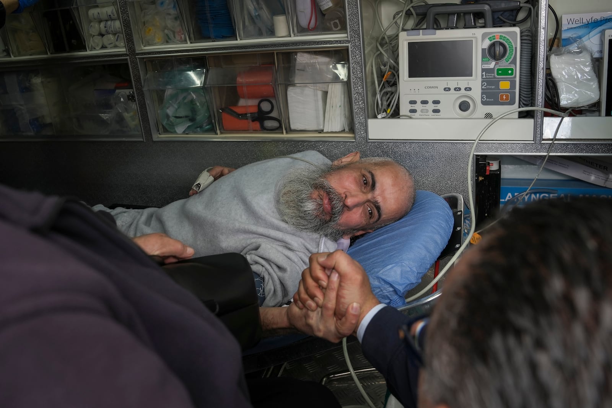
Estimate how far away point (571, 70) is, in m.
1.75
